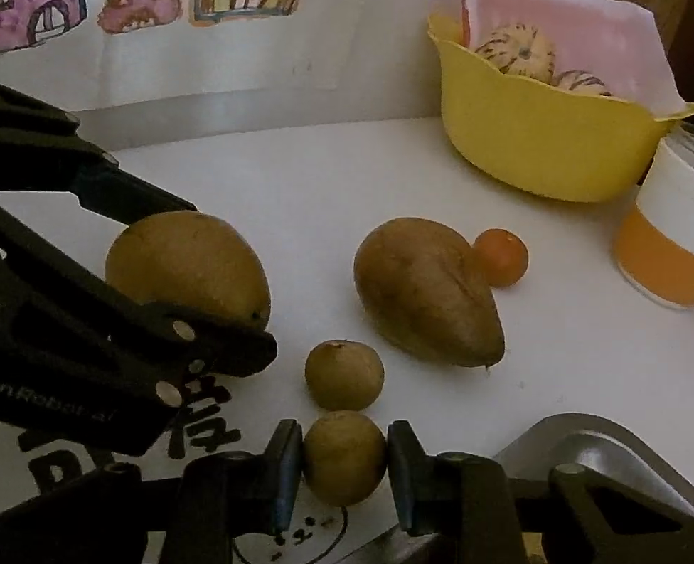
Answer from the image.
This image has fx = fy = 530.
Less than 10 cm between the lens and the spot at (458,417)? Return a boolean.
false
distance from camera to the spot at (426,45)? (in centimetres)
approx. 41.5 cm
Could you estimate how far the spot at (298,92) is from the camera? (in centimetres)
approx. 37.0 cm
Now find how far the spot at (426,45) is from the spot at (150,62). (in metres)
approx. 0.237 m
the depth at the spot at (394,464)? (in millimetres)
approx. 125 mm
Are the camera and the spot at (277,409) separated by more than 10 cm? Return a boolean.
true
